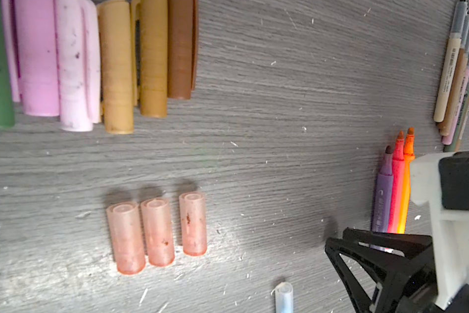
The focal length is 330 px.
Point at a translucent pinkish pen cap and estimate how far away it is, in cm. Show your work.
Position in the image: (120, 213)
Endpoints: (121, 202), (133, 273)
Size in the image = √((133 - 121)² + (273 - 202)²) = 72 px
Actual size ≈ 3.8 cm
Distance = focal length · actual size / size in the image = 330 · 3.8 / 72 = 17.4 cm
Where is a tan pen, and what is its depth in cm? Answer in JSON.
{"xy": [150, 4], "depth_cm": 15.8}
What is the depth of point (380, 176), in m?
0.32
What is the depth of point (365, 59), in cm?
27.7
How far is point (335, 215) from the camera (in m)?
0.30
